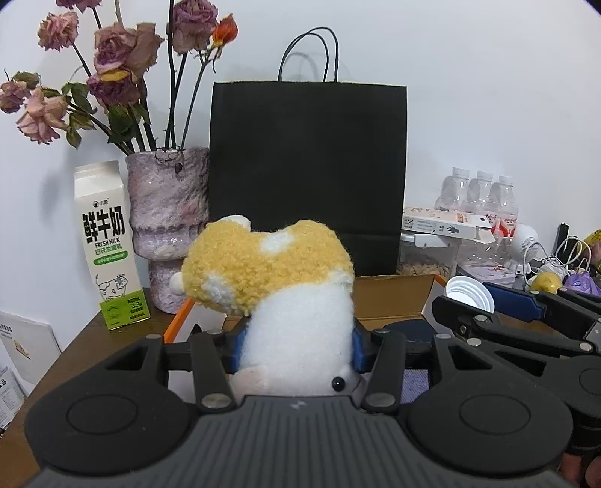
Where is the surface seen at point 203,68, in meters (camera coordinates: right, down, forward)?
(-0.106, -0.203, 0.251)

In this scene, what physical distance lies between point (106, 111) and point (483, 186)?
647 mm

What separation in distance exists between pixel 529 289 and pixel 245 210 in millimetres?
524

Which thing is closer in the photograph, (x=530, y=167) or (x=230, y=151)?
(x=230, y=151)

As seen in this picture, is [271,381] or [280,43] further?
[280,43]

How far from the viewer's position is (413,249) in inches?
15.10

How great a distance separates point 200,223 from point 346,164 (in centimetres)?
20.6

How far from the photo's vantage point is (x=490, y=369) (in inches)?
2.48

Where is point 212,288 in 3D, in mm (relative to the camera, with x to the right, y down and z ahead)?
(-44, 20, 138)

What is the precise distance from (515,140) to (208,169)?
59.1 centimetres

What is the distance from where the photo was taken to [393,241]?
0.360 meters

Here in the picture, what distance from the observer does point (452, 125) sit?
42.0 centimetres

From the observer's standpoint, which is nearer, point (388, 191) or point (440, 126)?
point (388, 191)

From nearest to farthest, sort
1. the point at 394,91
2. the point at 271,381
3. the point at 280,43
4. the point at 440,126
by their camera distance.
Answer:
the point at 271,381
the point at 394,91
the point at 280,43
the point at 440,126

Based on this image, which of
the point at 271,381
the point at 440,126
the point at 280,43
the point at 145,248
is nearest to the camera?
the point at 271,381

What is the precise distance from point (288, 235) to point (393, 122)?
0.255m

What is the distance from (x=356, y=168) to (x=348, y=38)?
25.7 centimetres

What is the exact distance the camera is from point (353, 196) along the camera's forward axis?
1.126 ft

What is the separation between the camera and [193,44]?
0.222 m

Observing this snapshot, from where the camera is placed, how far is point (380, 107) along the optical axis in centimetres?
30.4

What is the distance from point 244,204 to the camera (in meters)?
0.346

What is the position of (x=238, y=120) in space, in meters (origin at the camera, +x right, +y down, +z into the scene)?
(-0.074, -0.160, 0.314)

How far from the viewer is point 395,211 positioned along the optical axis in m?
0.346
